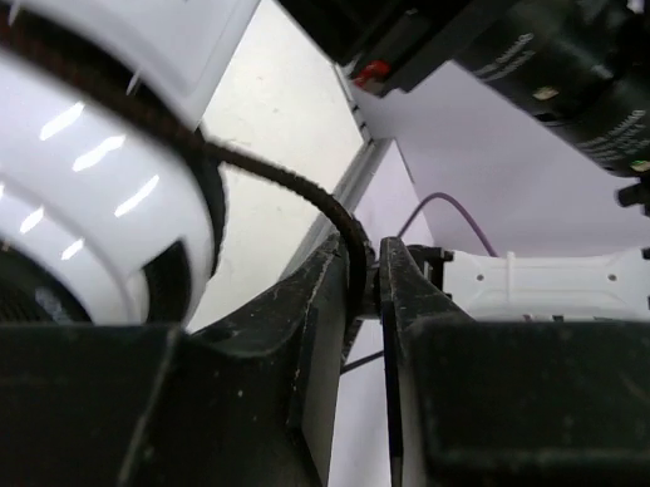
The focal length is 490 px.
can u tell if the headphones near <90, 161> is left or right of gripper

From what I can see, left.

